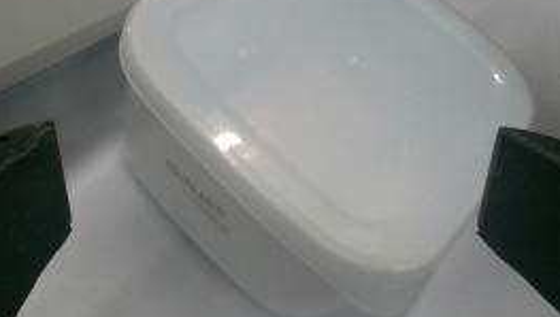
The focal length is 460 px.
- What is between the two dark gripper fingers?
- A white container with a lid
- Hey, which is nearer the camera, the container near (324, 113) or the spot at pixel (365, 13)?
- The closer one is the container near (324, 113).
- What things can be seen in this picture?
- A white lidded container on a pale surface and two dark gripper fingers are in view.
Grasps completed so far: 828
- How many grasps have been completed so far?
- So far, 828 grasps have been completed.
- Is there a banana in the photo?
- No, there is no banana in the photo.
